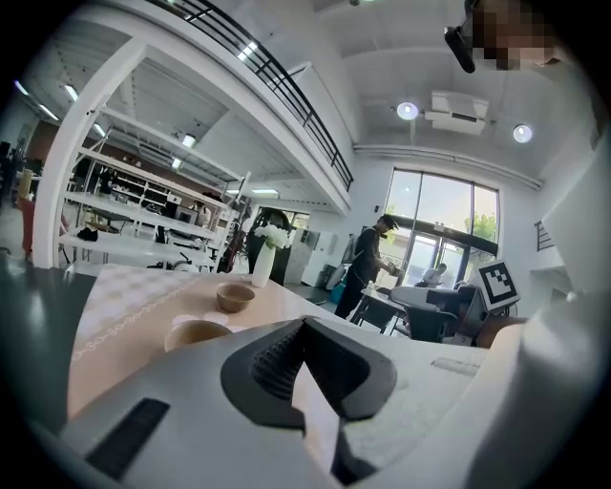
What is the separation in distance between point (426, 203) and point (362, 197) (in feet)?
6.275

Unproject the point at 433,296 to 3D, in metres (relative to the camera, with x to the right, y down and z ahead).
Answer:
(0.184, 0.070, 0.156)

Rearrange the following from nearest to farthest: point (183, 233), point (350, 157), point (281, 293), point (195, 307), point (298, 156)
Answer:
point (195, 307), point (281, 293), point (183, 233), point (298, 156), point (350, 157)

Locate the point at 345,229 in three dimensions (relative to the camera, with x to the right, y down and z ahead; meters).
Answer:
(1.249, -0.503, 4.121)

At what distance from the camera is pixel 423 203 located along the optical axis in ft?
11.050

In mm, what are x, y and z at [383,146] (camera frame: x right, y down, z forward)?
(2392, -2973, 3453)

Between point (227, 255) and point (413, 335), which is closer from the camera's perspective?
point (413, 335)

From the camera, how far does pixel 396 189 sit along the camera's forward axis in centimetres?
380.8

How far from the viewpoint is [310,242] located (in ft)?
14.017

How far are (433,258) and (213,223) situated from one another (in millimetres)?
5100

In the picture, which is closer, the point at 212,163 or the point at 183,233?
the point at 212,163

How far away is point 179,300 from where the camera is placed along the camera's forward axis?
0.296m

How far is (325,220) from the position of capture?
4514 millimetres

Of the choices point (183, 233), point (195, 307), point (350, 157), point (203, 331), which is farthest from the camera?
point (350, 157)

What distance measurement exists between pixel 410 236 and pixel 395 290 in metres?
4.335

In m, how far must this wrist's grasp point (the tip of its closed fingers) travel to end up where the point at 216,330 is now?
0.218

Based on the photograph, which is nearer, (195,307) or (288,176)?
(195,307)

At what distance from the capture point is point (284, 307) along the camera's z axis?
49.9 centimetres

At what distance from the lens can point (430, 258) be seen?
3.157 metres

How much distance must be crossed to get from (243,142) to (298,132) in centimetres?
123.1

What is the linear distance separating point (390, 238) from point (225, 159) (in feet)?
16.249

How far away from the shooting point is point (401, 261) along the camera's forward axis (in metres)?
3.483

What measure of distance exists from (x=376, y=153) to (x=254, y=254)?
15.868ft

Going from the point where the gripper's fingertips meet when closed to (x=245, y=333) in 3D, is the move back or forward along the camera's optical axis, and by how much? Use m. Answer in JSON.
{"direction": "back", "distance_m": 0.031}

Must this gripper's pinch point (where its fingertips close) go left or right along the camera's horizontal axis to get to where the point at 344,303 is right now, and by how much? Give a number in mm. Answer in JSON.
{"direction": "right", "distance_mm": 499}

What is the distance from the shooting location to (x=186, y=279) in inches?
16.27

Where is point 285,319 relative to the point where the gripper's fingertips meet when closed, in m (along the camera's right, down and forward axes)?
(-0.059, 0.171, 0.307)
